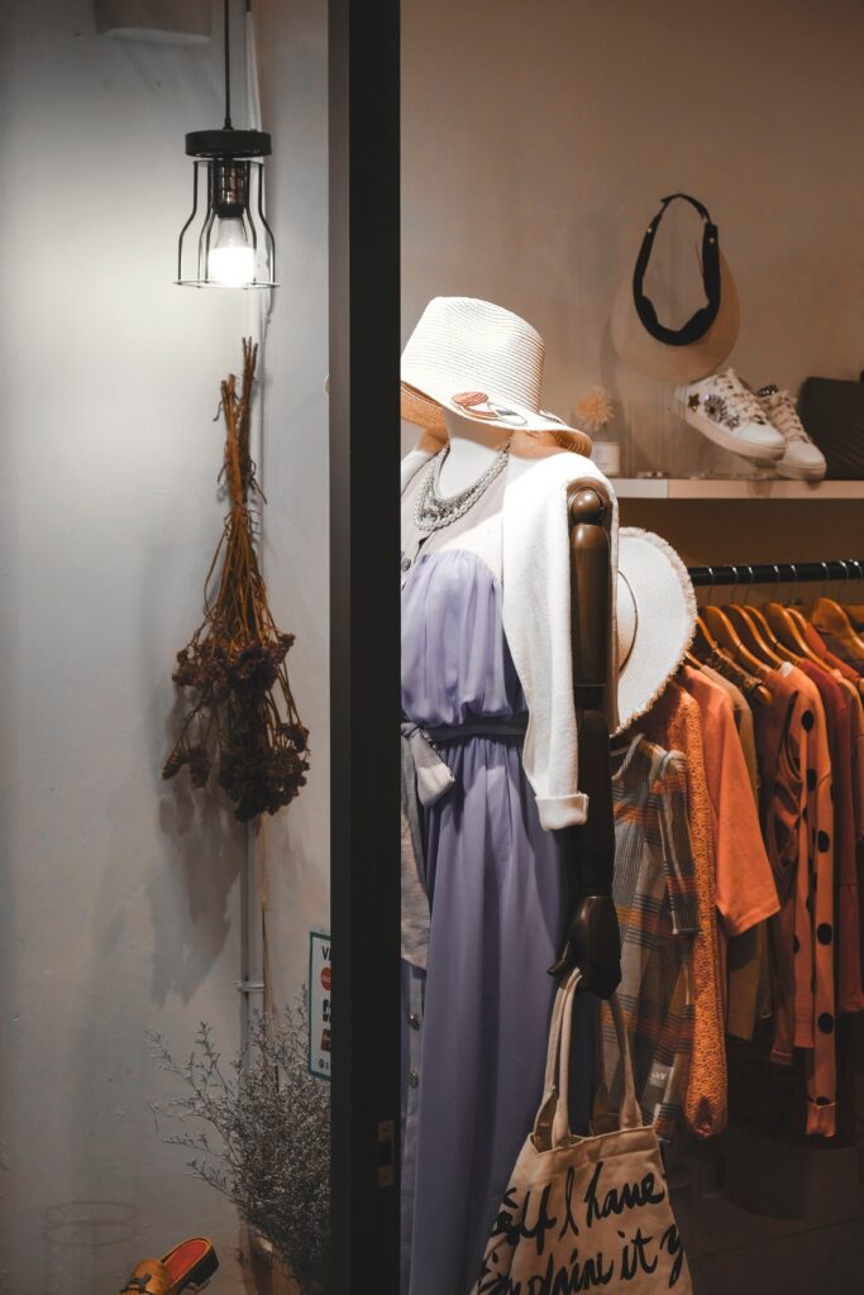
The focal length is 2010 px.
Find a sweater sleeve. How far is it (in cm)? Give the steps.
Position in the image: (549, 627)
Edge pixels: (544, 459), (557, 826)
Size in the image = sqrt((557 - 544)**2 + (826 - 459)**2) = 367 px
Real size ~ 51.6 cm
Distance from the camera = focal length * real size / size in the image = 2010 * 51.6 / 367 = 282.6 cm
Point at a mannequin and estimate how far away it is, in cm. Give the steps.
Position in the image: (591, 691)
Edge pixels: (529, 436), (611, 990)
Size in the image = sqrt((611 - 529)**2 + (990 - 436)**2) = 560 px
Real size ~ 78.4 cm
Distance from the camera = focal length * real size / size in the image = 2010 * 78.4 / 560 = 281.4 cm
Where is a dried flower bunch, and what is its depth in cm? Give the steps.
Position in the image: (239, 654)
Edge pixels: (244, 339), (244, 821)
Size in the image = 821 - 339 = 482 px
Real size ~ 48.4 cm
Distance from the camera = focal length * real size / size in the image = 2010 * 48.4 / 482 = 201.8 cm
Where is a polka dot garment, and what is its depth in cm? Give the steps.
Position in the image: (816, 921)
Edge pixels: (801, 672), (824, 1135)
Size in the image = sqrt((824 - 801)**2 + (1135 - 672)**2) = 464 px
Real size ~ 79.9 cm
Distance from the camera = focal length * real size / size in the image = 2010 * 79.9 / 464 = 346.1 cm
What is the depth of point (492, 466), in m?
2.984
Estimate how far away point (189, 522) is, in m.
1.987
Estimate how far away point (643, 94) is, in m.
4.081
